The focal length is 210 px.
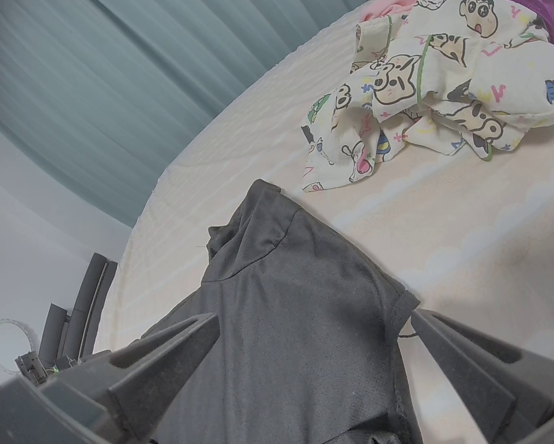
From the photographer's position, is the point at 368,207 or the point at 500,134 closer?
the point at 500,134

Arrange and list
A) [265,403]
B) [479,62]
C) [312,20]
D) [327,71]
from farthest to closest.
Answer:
[312,20], [327,71], [265,403], [479,62]

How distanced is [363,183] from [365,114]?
6.5 centimetres

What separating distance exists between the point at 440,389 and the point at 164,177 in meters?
1.38

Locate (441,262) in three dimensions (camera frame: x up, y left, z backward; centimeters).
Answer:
(-2.9, -10.9, -11.6)

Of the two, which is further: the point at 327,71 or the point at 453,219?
the point at 327,71

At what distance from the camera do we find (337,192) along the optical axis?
8.34 inches

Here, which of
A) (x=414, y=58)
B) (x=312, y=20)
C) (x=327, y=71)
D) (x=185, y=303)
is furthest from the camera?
(x=312, y=20)

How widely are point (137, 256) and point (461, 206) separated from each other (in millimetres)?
888

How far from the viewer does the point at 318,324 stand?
0.15m

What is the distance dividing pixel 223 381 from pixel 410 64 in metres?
0.33

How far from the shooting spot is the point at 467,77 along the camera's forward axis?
10.2cm

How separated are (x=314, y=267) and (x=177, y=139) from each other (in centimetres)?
176.9

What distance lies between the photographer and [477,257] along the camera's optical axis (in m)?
0.10

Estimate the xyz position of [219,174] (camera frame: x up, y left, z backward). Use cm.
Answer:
(11.0, 13.7, -49.6)

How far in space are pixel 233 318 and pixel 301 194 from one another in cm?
16.0

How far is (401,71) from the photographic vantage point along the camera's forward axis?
127mm

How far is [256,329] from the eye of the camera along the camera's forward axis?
0.640 feet

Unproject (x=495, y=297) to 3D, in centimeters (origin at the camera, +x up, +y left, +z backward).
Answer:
(-4.8, -12.6, -8.4)

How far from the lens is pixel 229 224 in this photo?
311 millimetres

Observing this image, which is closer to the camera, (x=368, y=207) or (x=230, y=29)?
(x=368, y=207)

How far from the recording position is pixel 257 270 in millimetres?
228

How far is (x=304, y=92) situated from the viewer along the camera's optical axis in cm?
42.4
